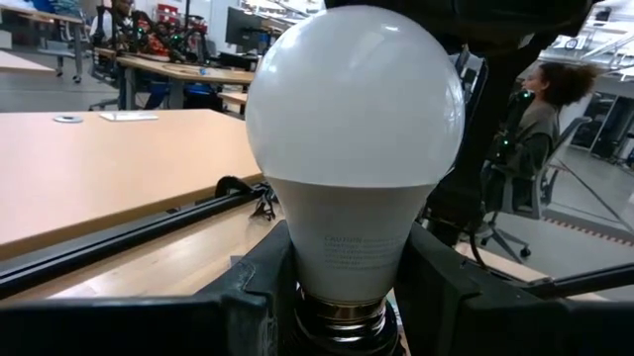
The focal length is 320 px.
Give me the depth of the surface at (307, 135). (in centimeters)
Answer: 7.0 centimeters.
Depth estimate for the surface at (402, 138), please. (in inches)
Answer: 2.7 inches.
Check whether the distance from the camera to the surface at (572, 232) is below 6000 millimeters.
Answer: Yes.
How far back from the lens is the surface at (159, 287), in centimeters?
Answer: 39.2 centimeters.
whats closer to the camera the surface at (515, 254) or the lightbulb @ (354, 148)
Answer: The lightbulb @ (354, 148).
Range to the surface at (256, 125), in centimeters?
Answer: 7.8 centimeters.
